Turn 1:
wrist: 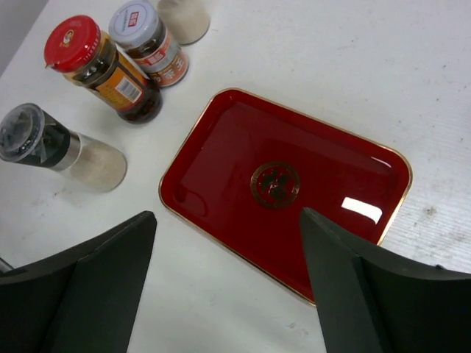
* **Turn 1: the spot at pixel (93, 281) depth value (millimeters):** 86
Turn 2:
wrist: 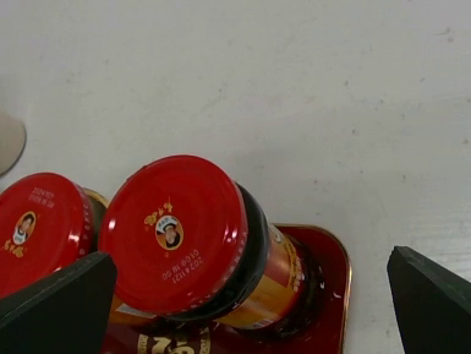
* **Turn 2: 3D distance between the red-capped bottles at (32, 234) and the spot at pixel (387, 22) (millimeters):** 280
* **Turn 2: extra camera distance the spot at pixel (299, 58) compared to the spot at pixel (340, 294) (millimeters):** 95
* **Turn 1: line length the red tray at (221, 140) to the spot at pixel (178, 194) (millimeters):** 85
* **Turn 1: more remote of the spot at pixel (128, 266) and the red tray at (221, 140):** red tray at (221, 140)
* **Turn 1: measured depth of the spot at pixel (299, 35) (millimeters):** 372
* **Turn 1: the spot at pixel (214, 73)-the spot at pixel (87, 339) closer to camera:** spot at pixel (87, 339)
